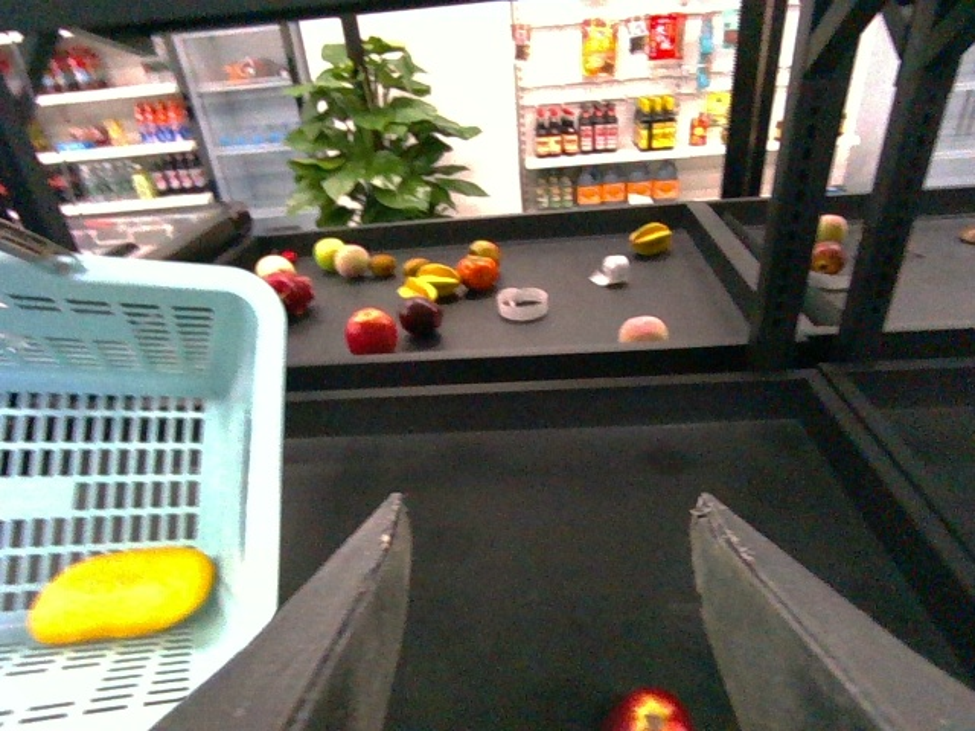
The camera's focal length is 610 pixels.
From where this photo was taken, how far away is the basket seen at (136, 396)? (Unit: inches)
approx. 20.5 inches

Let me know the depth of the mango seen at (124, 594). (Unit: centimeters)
approx. 43.8 centimeters

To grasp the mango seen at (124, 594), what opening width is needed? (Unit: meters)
approx. 0.064 meters

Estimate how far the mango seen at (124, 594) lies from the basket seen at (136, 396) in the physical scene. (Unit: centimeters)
approx. 16.9 centimeters

